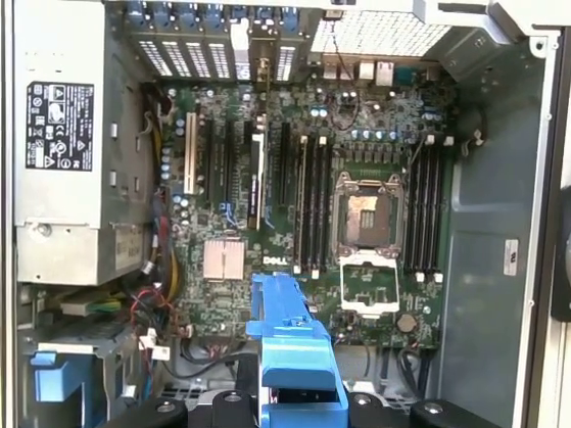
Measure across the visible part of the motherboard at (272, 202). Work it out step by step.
Real span ~ 30.8 cm
Edges: (169, 199), (446, 209)
Span in pixels = sqrt((446 - 169)**2 + (209 - 199)**2) = 277 px
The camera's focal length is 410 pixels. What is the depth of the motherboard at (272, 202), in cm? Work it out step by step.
Depth = focal length * real span / span in pixels = 410 * 30.8 / 277 = 45.6 cm
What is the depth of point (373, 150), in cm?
44.3
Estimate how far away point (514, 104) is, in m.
0.34
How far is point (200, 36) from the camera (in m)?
0.33
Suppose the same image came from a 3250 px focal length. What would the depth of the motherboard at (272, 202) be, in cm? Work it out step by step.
Depth = focal length * real span / span in pixels = 3250 * 30.8 / 277 = 361.4 cm
